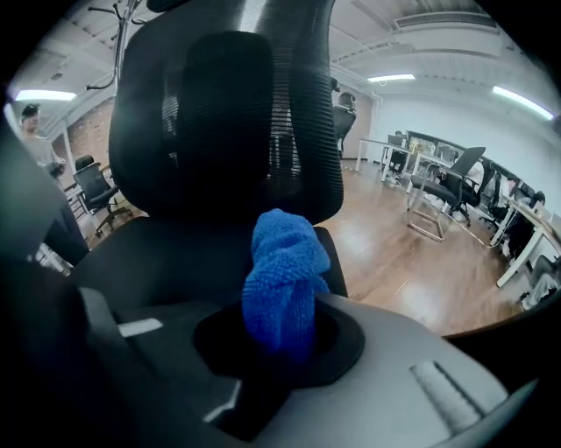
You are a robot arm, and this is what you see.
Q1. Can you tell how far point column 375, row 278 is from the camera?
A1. It's roughly 677 mm from the lens.

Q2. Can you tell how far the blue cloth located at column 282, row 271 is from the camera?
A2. It's roughly 71 mm from the lens.

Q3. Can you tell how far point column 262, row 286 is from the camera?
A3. It's roughly 70 mm from the lens.

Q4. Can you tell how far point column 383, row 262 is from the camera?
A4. It's roughly 760 mm from the lens.

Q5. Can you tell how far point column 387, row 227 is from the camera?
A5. It's roughly 1049 mm from the lens.

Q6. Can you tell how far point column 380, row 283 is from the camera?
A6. It's roughly 645 mm from the lens.

